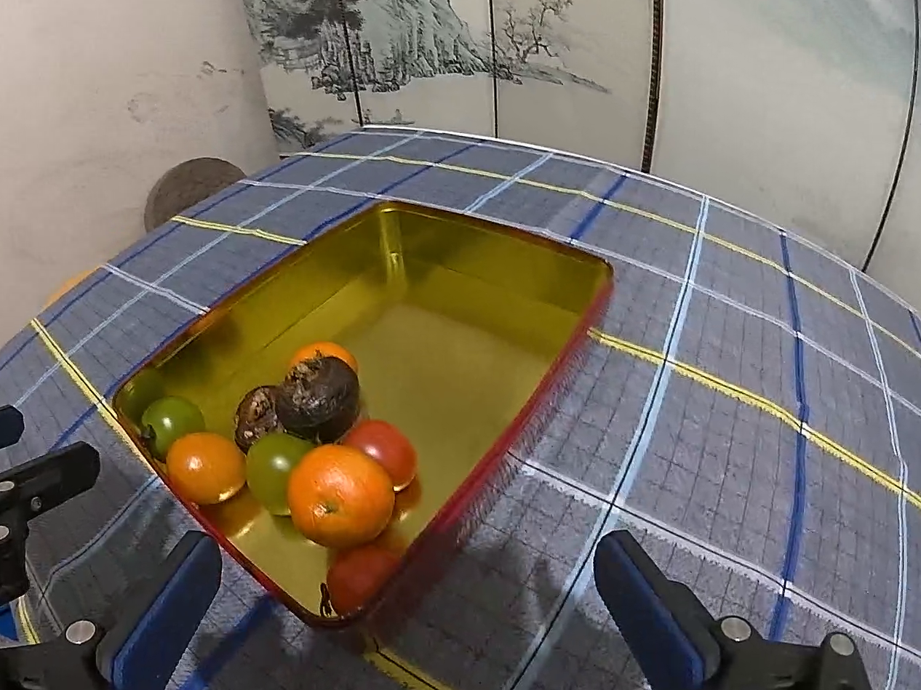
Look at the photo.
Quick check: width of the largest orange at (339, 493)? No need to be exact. Around 4 centimeters
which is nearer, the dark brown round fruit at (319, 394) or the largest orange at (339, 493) The largest orange
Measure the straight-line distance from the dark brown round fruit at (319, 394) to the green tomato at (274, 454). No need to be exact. Around 3 centimeters
